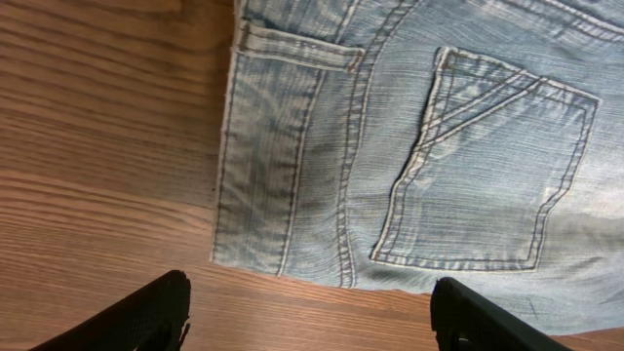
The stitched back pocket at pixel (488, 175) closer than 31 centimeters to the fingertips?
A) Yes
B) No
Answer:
A
